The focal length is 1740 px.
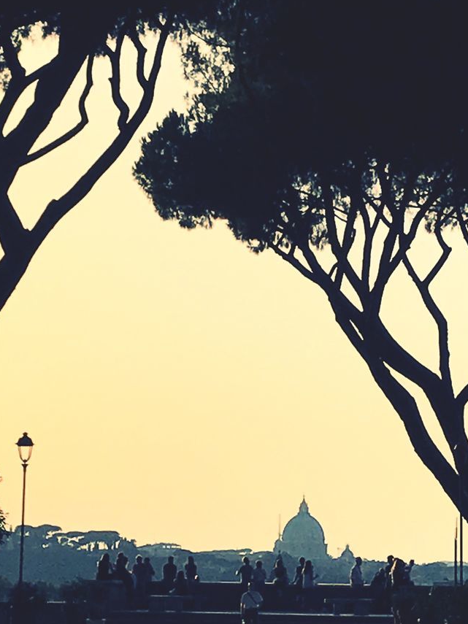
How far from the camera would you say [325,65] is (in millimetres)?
22276

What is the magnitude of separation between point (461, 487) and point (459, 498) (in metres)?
0.42

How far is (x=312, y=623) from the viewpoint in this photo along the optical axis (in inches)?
1479

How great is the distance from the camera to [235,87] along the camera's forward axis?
27.4 meters

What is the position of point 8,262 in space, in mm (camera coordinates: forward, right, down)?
(22865, -2960, -650)

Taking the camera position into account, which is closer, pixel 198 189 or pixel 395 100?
pixel 395 100

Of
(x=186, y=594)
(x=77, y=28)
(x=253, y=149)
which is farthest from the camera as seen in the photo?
(x=186, y=594)

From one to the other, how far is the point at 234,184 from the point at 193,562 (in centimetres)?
1940

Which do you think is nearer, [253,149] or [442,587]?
[442,587]

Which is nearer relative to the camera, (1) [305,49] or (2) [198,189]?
(1) [305,49]

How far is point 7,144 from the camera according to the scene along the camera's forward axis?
21.1 metres

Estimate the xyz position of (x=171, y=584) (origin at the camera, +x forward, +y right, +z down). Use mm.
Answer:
(43847, -1592, 6917)

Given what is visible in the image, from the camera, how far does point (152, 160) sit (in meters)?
28.0

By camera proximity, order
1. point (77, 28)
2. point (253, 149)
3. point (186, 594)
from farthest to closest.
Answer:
point (186, 594), point (253, 149), point (77, 28)

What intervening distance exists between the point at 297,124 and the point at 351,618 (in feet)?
53.7

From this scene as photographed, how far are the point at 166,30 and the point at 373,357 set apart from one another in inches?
246

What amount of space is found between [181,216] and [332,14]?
690 centimetres

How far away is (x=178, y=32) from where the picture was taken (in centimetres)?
2457

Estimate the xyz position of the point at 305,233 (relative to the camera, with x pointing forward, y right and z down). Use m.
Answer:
(27.01, 1.11, -1.21)

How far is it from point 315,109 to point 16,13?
473 cm

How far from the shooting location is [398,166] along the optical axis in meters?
23.9

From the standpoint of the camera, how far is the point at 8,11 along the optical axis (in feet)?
69.8

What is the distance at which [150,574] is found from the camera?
139ft
